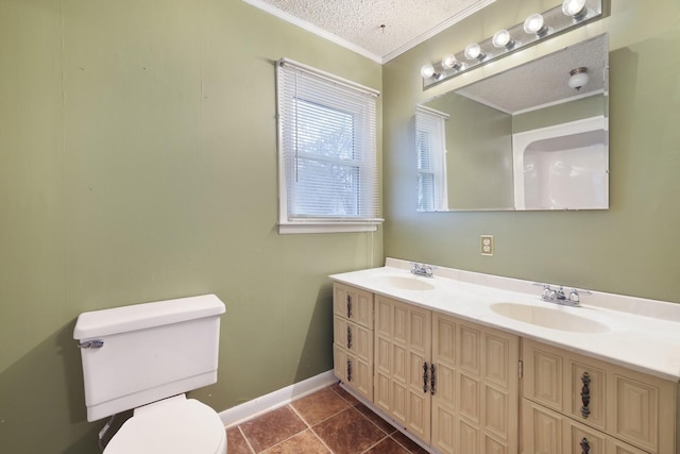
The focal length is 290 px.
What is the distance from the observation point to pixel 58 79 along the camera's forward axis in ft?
4.09

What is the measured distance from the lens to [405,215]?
2.22m

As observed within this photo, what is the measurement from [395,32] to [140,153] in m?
1.78

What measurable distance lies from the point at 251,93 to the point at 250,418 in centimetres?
195

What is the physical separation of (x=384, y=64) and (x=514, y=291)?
6.32 feet

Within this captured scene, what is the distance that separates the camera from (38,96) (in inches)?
47.8

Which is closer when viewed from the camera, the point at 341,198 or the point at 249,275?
the point at 249,275

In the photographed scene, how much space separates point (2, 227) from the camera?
1160mm

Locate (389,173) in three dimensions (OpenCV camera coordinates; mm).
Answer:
(396, -426, 2336)

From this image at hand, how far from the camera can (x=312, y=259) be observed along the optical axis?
2020 millimetres

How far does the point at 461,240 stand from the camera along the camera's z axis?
1.87 metres

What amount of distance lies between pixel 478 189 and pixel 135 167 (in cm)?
188

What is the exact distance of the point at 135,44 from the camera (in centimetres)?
141

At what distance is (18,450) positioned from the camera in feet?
3.95

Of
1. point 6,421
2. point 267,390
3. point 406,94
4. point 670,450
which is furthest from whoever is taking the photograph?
point 406,94

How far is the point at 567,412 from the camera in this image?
38.9 inches

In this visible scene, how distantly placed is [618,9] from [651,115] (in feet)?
1.63

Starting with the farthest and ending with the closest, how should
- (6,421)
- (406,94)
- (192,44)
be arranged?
(406,94), (192,44), (6,421)

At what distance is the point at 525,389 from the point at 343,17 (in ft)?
7.21

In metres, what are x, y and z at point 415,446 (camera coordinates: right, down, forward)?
(0.40, 1.16, 1.55)

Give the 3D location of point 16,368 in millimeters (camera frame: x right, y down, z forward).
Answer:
(-1329, 580, 1197)

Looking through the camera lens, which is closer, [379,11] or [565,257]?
[565,257]

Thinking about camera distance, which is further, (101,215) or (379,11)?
(379,11)
